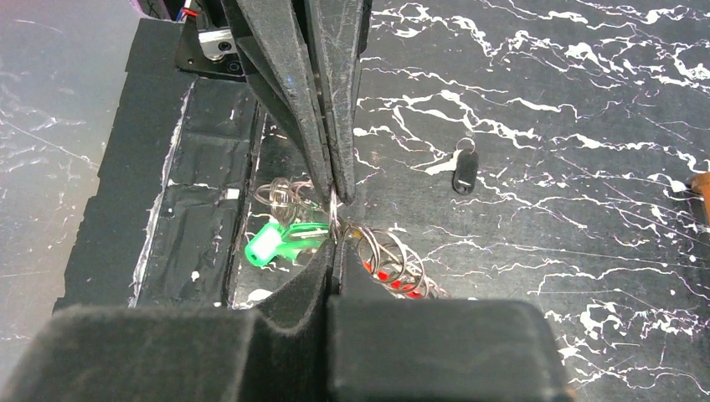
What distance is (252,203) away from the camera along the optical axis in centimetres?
31.6

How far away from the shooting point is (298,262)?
30.5 cm

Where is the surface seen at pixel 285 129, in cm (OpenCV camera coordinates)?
(-3.1, -3.3, 15.8)

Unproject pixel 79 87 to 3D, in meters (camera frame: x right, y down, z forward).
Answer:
(-0.249, -0.106, 0.323)

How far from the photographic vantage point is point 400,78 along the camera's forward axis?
381 mm

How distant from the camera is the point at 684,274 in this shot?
36.1cm

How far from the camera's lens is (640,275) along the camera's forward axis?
35.3cm

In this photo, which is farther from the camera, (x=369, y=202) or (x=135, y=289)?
(x=369, y=202)

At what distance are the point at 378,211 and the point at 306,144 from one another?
0.206m

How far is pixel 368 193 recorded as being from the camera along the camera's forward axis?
1.099 feet

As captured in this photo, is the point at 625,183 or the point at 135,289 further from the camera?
the point at 625,183

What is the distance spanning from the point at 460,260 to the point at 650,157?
10.50 inches

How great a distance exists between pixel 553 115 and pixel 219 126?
35.1cm

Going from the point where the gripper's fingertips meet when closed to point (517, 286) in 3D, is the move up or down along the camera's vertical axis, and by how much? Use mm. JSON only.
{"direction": "down", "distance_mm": 57}

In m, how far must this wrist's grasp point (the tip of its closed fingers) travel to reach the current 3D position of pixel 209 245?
0.190

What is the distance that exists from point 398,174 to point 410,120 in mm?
62

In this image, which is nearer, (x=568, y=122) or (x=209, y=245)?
(x=209, y=245)

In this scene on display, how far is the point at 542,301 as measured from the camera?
0.328m

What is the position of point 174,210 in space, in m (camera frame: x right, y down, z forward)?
(-0.153, 0.005, 0.305)

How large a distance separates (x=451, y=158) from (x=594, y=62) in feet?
0.792

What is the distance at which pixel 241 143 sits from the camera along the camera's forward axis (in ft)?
1.092

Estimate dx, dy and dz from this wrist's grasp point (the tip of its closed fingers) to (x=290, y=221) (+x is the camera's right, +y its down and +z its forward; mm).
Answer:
(-48, -3, 159)

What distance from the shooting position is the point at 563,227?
35.6 cm

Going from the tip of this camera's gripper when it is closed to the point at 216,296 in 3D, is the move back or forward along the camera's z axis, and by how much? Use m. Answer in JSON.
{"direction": "forward", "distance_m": 0.140}

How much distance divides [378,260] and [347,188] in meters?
0.179

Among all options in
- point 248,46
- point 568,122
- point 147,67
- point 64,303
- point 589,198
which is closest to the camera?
point 248,46

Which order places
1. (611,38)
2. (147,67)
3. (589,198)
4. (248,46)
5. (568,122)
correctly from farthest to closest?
(611,38) → (568,122) → (589,198) → (147,67) → (248,46)
